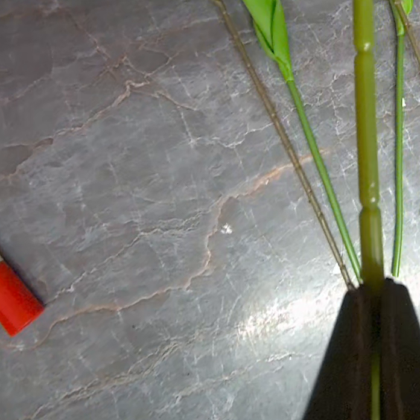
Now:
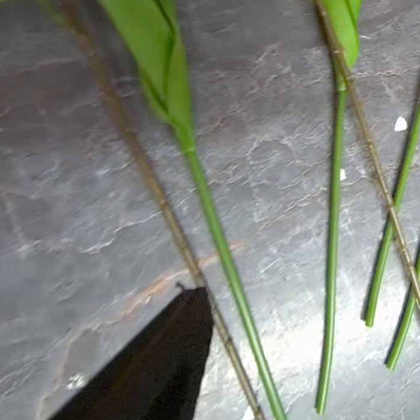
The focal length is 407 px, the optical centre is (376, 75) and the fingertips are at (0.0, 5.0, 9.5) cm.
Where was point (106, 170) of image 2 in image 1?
[236, 93]
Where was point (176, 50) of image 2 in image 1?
[277, 9]
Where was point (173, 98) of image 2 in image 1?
[277, 43]
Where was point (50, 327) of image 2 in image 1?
[209, 193]
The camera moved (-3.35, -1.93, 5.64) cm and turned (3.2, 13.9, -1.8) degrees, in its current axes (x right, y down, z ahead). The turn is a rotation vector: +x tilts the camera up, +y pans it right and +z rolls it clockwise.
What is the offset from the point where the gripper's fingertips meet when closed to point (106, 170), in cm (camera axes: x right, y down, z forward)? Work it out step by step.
Same point in image 1: (236, 93)
Lens distortion: small, but non-square pixels can throw off triangulation
Depth by eye: about 19.1 cm
Right of the camera: about -12.7 cm
Down from the camera: about 4.2 cm
From the fingertips = (right, down, depth) - fingertips = (-12.7, 4.2, 19.1) - (0.0, 5.0, 9.5) = (-12.7, -0.8, 9.6) cm
If I closed now, would that point be between the fingertips? no
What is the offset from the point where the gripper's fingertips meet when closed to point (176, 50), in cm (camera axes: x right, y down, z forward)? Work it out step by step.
Same point in image 1: (277, 9)
Lens distortion: small, but non-square pixels can throw off triangulation
Depth by eye: about 19.4 cm
Right of the camera = (x - centre x) * depth / focal length = (176 - 376) * 19.4 / 407 = -9.5 cm
Down from the camera = (y - centre y) * depth / focal length = (50 - 75) * 19.4 / 407 = -1.2 cm
From the fingertips = (right, down, depth) - fingertips = (-9.5, -1.2, 19.4) - (0.0, 5.0, 9.5) = (-9.5, -6.2, 9.9) cm
If I closed now, would that point be between the fingertips? no
